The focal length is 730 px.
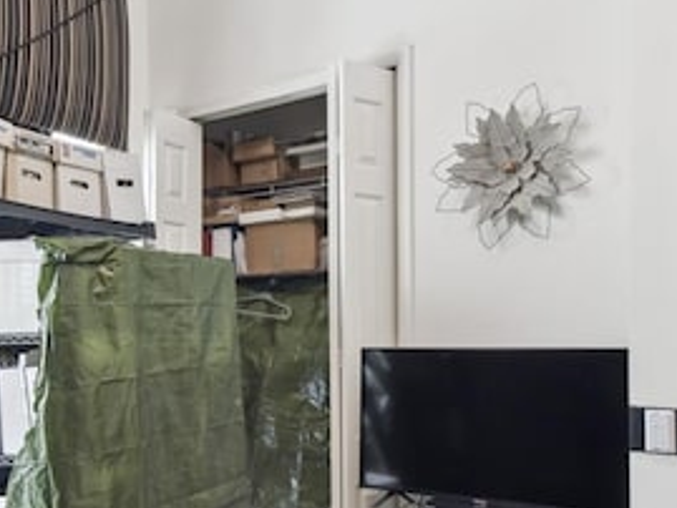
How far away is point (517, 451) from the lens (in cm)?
231

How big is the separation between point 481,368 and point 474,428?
20 centimetres

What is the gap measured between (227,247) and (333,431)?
104cm

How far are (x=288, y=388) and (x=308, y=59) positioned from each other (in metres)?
1.42

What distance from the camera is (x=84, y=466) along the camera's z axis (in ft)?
6.76

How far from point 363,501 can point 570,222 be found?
1.23 metres

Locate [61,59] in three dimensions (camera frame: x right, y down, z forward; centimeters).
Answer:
(-113, -78, 294)

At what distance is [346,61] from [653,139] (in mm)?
1173

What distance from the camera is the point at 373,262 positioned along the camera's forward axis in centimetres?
282

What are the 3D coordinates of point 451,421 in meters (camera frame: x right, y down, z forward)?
(0.37, 0.56, 2.42)

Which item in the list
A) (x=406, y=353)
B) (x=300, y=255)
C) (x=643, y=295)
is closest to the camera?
(x=643, y=295)

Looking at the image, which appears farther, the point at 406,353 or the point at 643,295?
the point at 406,353

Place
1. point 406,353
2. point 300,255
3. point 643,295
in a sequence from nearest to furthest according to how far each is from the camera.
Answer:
1. point 643,295
2. point 406,353
3. point 300,255

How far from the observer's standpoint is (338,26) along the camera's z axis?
3093 millimetres

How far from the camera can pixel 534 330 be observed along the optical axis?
2.57m

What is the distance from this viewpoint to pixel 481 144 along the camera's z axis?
8.89 feet

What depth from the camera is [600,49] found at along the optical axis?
8.38 ft

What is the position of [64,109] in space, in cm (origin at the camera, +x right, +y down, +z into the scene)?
(-112, -58, 294)

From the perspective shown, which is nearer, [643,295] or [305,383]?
[643,295]

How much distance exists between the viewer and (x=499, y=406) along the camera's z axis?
2.35 meters

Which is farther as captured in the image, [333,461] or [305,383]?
[305,383]

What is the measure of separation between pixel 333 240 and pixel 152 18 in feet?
5.28

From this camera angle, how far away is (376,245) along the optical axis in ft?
9.32
